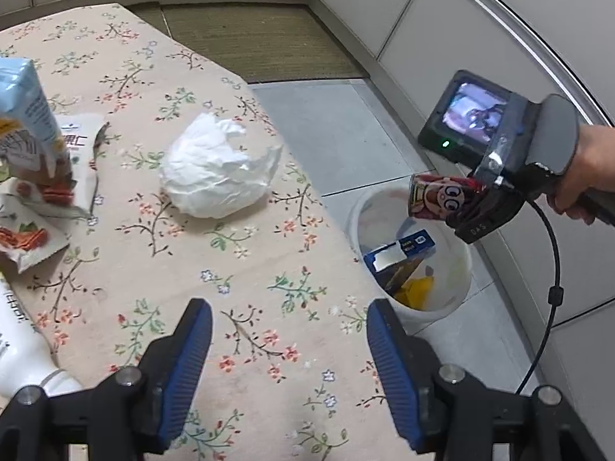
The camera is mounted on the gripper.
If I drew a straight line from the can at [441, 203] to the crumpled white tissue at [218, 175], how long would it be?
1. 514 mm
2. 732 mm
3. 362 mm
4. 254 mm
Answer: 4. 254 mm
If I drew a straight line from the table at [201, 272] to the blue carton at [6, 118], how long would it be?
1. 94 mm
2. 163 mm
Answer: 2. 163 mm
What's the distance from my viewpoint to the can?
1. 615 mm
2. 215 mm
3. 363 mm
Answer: 3. 363 mm
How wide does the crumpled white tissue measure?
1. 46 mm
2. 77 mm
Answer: 2. 77 mm
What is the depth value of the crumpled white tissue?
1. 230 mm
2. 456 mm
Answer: 1. 230 mm
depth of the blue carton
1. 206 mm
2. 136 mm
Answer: 2. 136 mm
